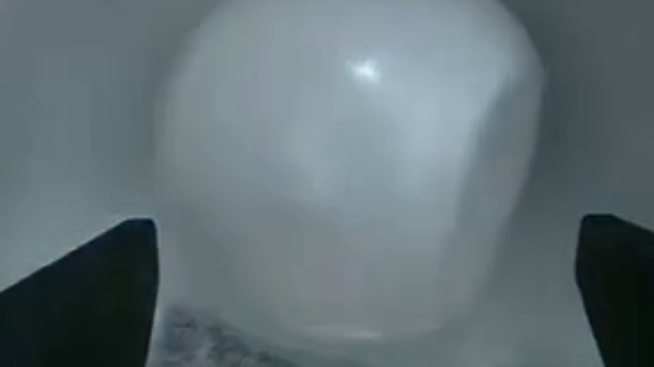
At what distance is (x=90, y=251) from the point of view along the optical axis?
0.307ft

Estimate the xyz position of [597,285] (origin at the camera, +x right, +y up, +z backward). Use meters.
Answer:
(0.037, -0.014, -0.103)

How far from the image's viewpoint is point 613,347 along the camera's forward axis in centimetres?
9.9

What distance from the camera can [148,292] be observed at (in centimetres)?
10.1

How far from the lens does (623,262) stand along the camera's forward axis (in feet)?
0.311

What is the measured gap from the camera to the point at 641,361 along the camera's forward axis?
0.092m

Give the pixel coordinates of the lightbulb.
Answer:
(349, 141)

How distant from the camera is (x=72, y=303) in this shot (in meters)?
0.079

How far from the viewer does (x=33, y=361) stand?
2.75 inches

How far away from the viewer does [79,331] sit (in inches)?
3.14
